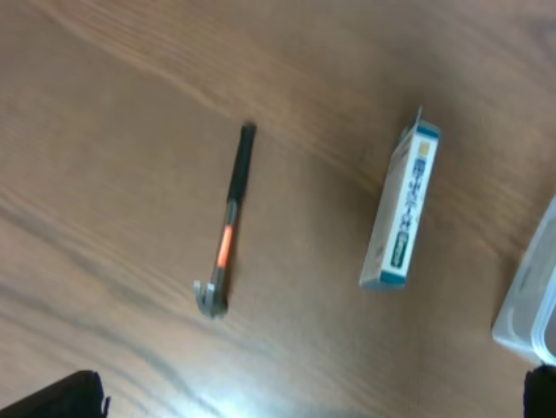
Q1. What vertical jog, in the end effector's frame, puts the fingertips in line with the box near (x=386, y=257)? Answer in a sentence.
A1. You'd move 3.4 inches down.

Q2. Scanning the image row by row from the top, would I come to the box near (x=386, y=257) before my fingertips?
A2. Yes.

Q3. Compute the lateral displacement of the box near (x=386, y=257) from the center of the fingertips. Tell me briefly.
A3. About 2.1 inches right.

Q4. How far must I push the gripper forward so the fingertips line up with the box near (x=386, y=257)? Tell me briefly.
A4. 8.5 inches more.

